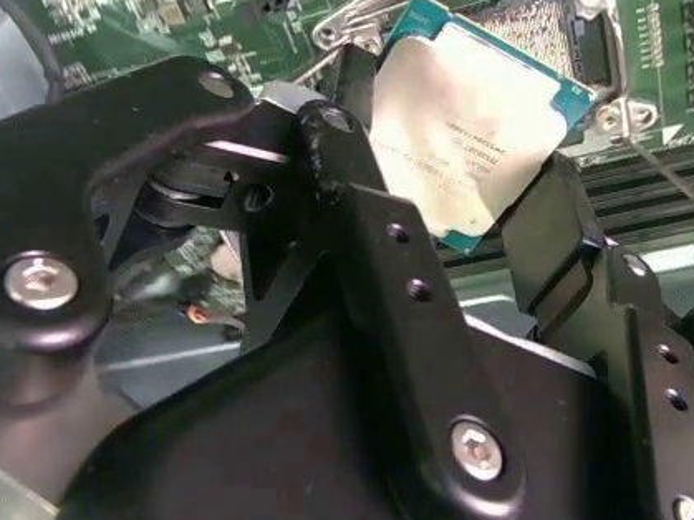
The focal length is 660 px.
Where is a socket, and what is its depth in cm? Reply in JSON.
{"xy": [550, 22], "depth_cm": 20.3}
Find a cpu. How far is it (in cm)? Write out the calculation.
Pixel: (476, 128)
Edges: (375, 85), (535, 176)
Apparent span = √((535 − 375)² + (176 − 85)²) = 184 px
Physical span ≈ 4.2 cm
Distance = focal length × physical span ÷ apparent span = 660 × 4.2 ÷ 184 = 15.1 cm
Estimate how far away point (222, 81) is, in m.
0.106
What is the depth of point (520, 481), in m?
0.062
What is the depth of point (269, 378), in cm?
6.7
